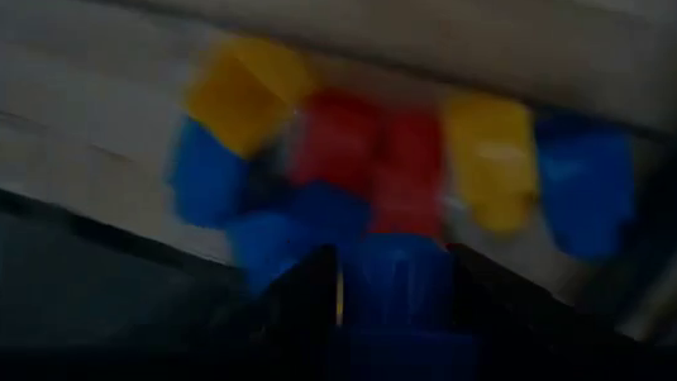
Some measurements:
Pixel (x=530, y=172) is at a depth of 16 cm.
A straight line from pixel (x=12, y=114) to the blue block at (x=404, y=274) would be 28 cm long.
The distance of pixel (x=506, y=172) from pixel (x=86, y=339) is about 35 cm.
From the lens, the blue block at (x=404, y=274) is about 8 cm away.
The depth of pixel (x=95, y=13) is 22 cm.
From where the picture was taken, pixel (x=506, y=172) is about 16 cm away.
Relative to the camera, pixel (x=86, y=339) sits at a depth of 34 cm.
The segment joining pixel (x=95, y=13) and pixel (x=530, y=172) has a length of 22 cm.
